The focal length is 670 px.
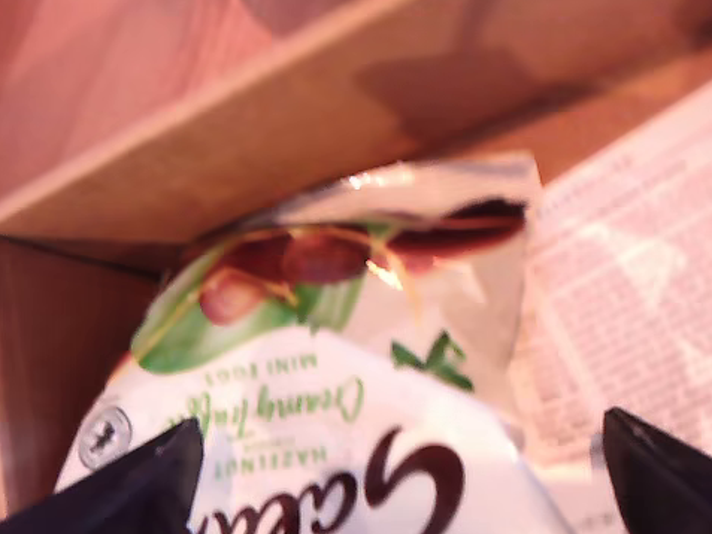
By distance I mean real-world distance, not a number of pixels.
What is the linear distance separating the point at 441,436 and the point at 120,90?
19.1 cm

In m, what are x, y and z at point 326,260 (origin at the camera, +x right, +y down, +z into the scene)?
(-0.007, -0.002, 0.165)

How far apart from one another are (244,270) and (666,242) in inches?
4.04

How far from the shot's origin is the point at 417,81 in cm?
15.7

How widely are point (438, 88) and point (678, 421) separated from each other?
96 mm

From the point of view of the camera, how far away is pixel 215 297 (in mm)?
161

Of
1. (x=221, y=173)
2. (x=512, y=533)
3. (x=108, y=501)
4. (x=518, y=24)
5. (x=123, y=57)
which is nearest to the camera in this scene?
(x=108, y=501)

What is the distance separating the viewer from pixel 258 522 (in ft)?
0.44

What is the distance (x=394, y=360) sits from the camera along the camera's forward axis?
141 mm

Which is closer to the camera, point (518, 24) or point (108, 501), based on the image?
point (108, 501)

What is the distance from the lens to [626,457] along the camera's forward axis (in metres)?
0.12

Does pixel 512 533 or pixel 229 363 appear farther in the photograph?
pixel 229 363

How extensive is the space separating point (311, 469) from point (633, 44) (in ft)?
0.41

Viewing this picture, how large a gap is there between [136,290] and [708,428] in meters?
0.17

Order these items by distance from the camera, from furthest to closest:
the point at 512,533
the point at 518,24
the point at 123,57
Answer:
the point at 123,57 > the point at 518,24 > the point at 512,533

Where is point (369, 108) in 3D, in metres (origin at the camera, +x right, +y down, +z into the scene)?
(0.003, -0.038, 0.163)

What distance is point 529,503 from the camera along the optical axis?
12.0cm

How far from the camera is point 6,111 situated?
0.925 feet

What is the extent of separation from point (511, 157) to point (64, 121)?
17.8 cm

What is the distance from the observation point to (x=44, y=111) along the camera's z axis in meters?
0.27

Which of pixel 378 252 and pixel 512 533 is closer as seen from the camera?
pixel 512 533

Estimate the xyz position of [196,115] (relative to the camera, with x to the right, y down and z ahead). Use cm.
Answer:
(-3.5, -3.3, 15.0)

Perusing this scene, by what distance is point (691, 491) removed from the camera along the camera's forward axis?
0.318ft
